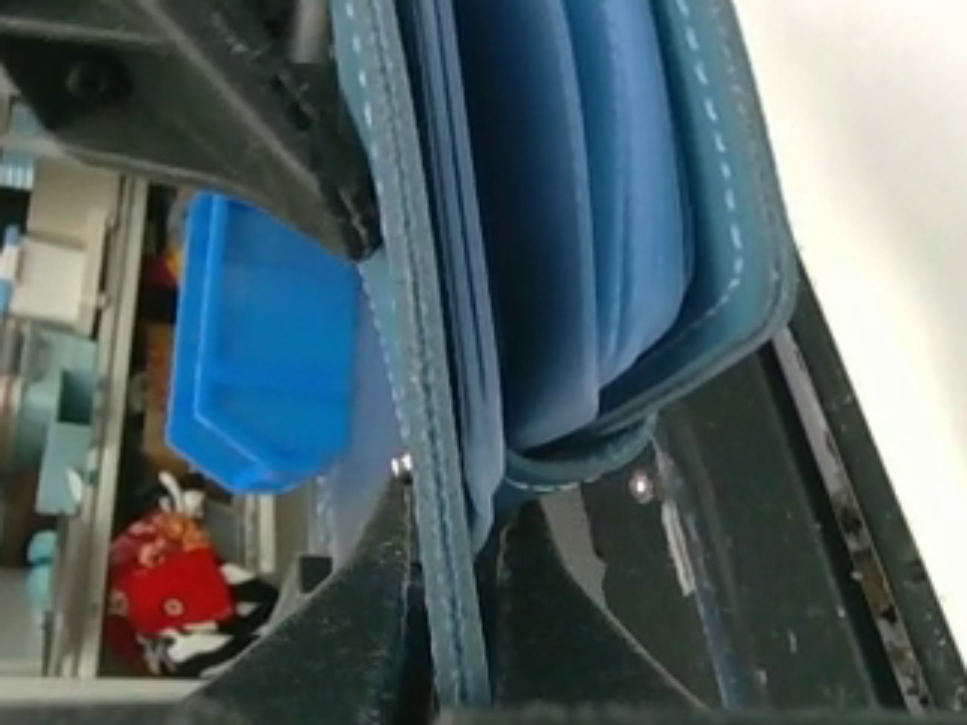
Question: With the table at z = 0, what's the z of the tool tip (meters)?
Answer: 0.154 meters

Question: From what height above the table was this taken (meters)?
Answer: 0.204 meters

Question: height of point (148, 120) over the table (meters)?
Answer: 0.196 meters

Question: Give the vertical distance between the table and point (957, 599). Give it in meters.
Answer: 0.000 meters

